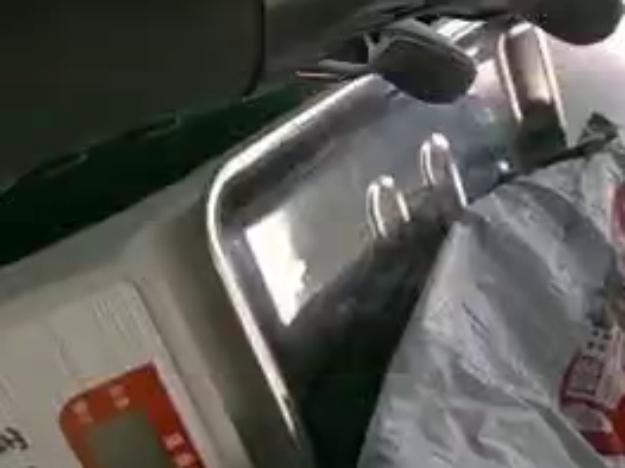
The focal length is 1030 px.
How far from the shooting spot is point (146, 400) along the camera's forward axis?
1.189 ft

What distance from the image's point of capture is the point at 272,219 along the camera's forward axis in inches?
15.84

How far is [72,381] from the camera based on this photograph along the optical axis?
0.353 m

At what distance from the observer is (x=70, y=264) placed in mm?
359

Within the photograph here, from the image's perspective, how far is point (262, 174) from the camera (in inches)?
15.68

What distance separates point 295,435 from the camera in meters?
0.386
